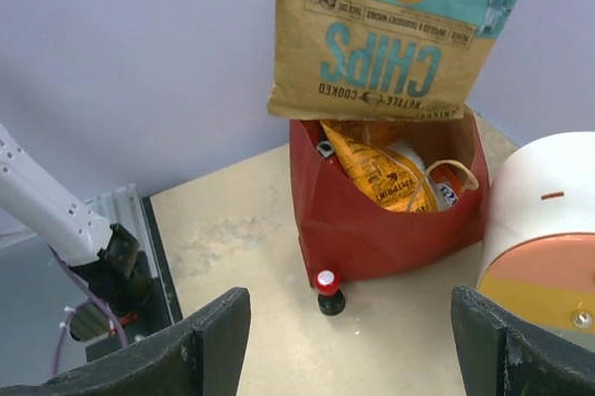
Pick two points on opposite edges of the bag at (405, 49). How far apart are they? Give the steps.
Physical size ≈ 19.9 cm
Opposite edges: (275, 49), (490, 49)
Apparent size = 490 − 275 = 215 px
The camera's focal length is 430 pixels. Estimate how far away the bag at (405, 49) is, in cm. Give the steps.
Distance from the camera = focal length × physical size ÷ apparent size = 430 × 19.9 ÷ 215 = 39.8 cm
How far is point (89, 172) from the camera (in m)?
0.822
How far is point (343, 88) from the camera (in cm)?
42.7
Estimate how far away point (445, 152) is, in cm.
66.2
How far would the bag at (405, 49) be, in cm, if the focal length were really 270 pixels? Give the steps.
Distance from the camera = focal length × physical size ÷ apparent size = 270 × 19.9 ÷ 215 = 25.0 cm
